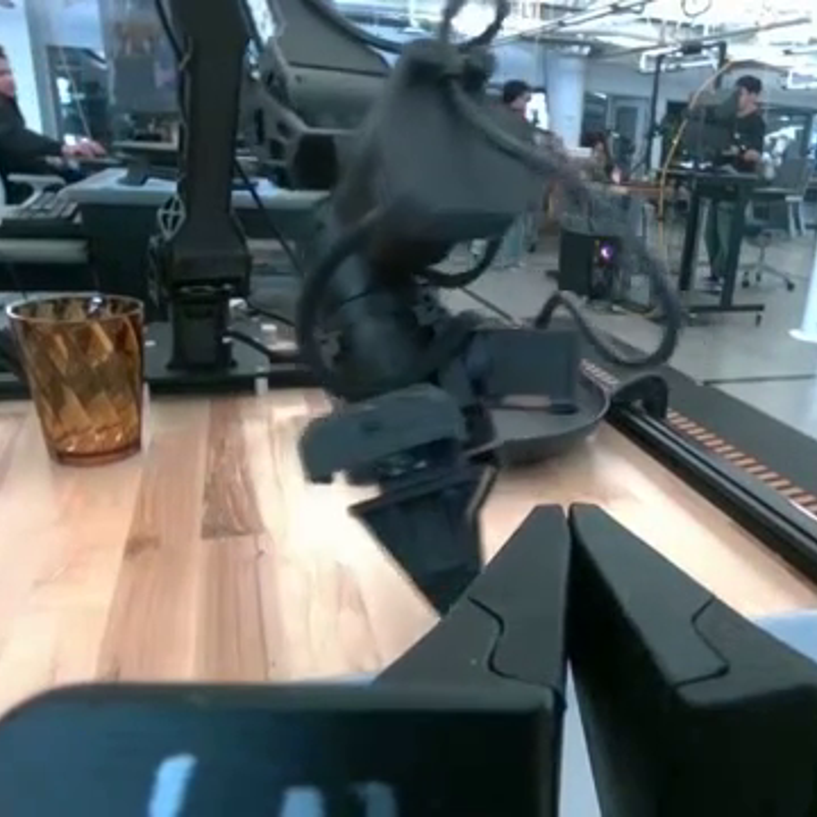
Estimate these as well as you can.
If you cut the photo in half but wanted to keep the cup, which half would you keep, left or right?
left
If this photo were mirrored left to right, would the cup end up on the right half?
yes
